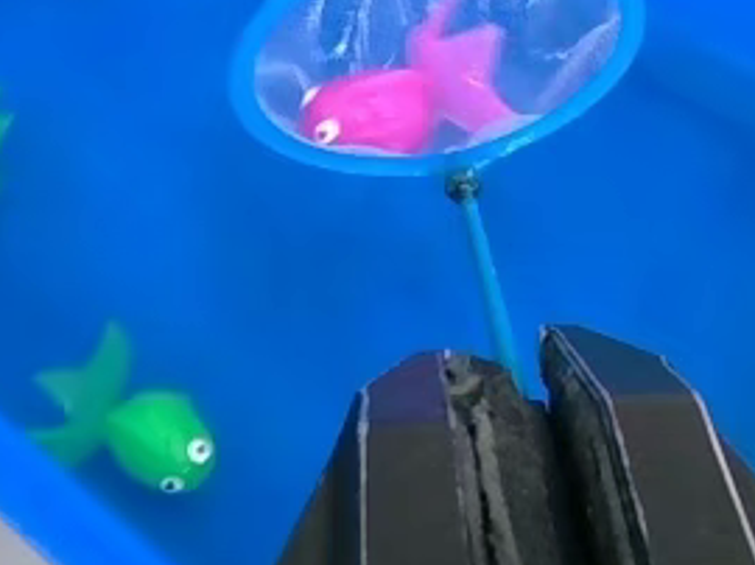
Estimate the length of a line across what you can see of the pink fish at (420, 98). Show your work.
Physical size ~ 3.5 cm
Edge pixels: (352, 147), (503, 40)
Size in pixels = sqrt((503 - 352)**2 + (147 - 40)**2) = 185 px
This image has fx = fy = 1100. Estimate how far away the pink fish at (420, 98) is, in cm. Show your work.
Depth = focal length * physical size / size in pixels = 1100 * 3.5 / 185 = 20.8 cm
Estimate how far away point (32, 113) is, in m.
0.262
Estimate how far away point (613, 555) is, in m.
0.064
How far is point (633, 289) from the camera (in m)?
0.233
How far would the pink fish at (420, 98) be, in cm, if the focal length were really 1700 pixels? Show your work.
Depth = focal length * physical size / size in pixels = 1700 * 3.5 / 185 = 32.2 cm
